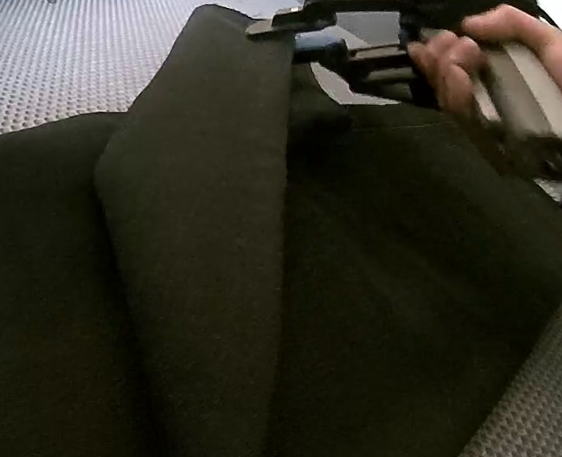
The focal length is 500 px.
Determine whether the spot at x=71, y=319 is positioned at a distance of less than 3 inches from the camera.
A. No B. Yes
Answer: A. No
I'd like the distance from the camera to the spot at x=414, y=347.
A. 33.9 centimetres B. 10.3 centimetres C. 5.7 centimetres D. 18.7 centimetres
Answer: D. 18.7 centimetres
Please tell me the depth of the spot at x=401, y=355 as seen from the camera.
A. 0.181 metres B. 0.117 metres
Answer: A. 0.181 metres
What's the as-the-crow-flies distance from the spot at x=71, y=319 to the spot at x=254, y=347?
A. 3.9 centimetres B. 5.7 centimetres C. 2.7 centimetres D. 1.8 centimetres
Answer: B. 5.7 centimetres
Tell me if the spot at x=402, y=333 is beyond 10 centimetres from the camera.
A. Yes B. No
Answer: A. Yes
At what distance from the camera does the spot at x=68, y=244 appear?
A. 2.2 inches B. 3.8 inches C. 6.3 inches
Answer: C. 6.3 inches
